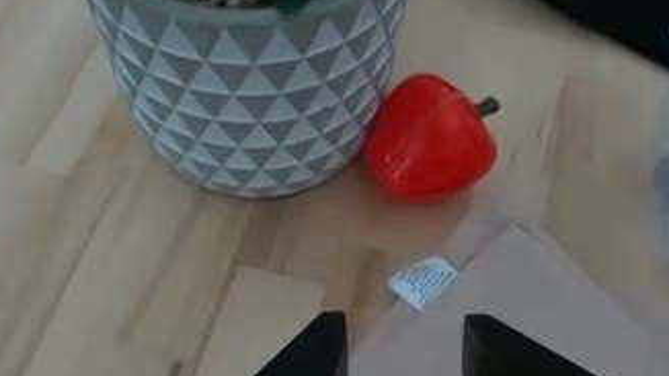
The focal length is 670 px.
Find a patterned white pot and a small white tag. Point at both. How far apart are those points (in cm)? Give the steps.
Patterned white pot: pixel (253, 85), depth ≈ 24.5 cm
Small white tag: pixel (421, 280), depth ≈ 30.3 cm
Offset across the image ≈ 10.2 cm
Depth offset = 30.3 − 24.5 = 5.8 cm
Straight-line distance = √(offset across the image² + depth offset²) = √(10.2² + 5.8²) = 11.7 cm
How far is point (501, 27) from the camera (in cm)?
38.7
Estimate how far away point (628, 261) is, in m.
0.326
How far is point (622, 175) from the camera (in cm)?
34.7
